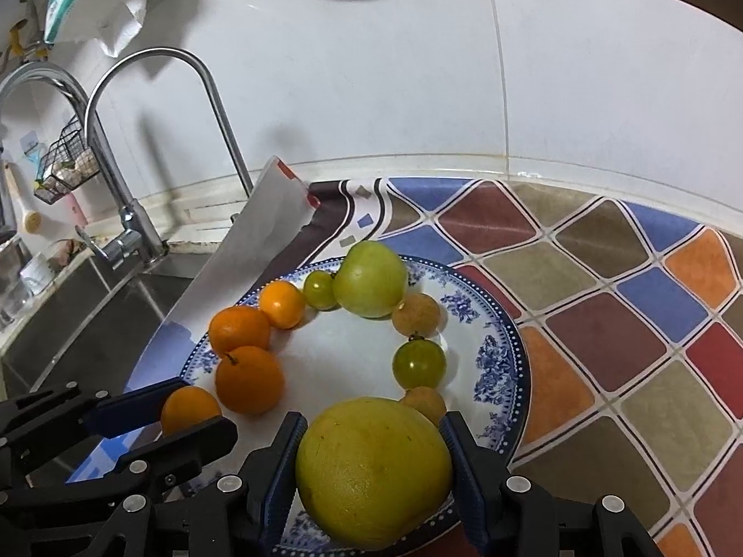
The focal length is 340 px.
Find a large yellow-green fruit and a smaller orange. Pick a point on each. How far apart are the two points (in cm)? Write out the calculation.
Large yellow-green fruit: pixel (372, 464), depth ~ 8.3 cm
Smaller orange: pixel (281, 301), depth ~ 22.1 cm
Difference across the image ~ 8.1 cm
Depth difference = 22.1 - 8.3 = 13.8 cm
Straight-line distance = sqrt(difference across the image**2 + depth difference**2) = sqrt(8.1**2 + 13.8**2) = 16.0 cm
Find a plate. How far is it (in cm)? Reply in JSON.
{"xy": [336, 358], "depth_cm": 20.8}
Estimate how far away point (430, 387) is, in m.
0.169
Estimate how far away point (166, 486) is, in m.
0.094
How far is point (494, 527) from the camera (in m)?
0.066
